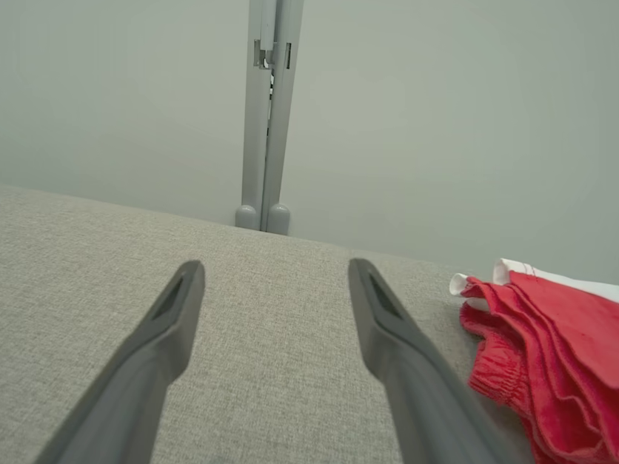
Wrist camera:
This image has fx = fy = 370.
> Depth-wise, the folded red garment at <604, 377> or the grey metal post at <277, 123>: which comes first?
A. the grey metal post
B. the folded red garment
B
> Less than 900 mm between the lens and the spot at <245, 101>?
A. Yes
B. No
A
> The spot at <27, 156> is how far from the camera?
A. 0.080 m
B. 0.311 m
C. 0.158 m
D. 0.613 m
D
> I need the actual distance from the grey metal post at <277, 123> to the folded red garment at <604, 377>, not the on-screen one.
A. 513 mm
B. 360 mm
A
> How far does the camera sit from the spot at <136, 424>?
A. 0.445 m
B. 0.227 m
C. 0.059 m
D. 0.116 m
C
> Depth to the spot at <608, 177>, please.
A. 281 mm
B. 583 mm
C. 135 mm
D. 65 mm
B
